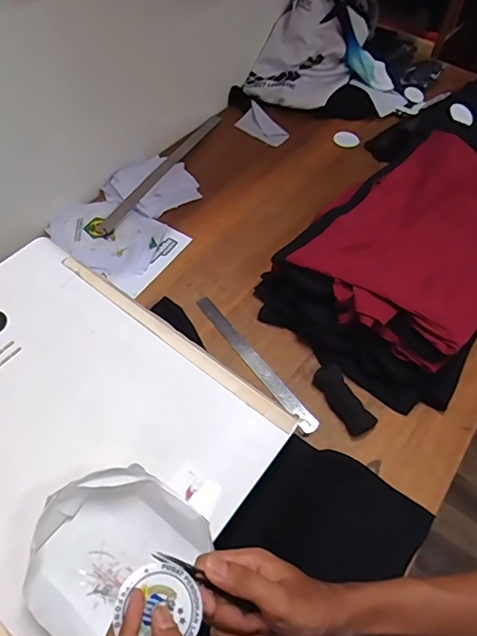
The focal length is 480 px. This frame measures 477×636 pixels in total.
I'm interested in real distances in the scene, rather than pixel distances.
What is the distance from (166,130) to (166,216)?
326 mm

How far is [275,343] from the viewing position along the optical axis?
34.72 inches

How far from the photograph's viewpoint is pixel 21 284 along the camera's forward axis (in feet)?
2.315

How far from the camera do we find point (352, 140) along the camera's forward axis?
4.045 ft

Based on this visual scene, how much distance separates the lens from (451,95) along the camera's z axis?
1.332m

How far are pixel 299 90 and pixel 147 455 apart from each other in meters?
1.044

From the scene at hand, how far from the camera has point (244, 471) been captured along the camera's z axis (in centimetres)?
58.4

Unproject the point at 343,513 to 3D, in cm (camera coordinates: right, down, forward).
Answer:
(14.4, 26.9, 65.8)

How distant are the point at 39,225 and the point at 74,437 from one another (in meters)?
0.575

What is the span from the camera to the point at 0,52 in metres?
1.018

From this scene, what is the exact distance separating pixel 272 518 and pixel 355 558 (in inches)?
4.65

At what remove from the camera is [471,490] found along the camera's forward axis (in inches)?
61.68

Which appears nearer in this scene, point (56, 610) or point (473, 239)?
point (56, 610)

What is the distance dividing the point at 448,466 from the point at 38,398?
25.04 inches

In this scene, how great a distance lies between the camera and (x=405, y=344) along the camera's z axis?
2.610ft

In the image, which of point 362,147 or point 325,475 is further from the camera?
point 362,147

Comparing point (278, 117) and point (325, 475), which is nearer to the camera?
point (325, 475)

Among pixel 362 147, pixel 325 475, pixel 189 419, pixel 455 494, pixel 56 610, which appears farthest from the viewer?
pixel 455 494

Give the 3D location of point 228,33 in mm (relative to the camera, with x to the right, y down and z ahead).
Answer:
(-26, -719, 1206)

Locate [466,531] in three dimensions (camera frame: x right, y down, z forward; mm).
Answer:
(705, 661, 1475)

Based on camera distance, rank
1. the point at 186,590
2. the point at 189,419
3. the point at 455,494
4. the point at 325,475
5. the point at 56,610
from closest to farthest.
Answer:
the point at 186,590 → the point at 56,610 → the point at 189,419 → the point at 325,475 → the point at 455,494

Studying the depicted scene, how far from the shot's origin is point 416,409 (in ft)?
2.727

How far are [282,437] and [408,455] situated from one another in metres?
0.288
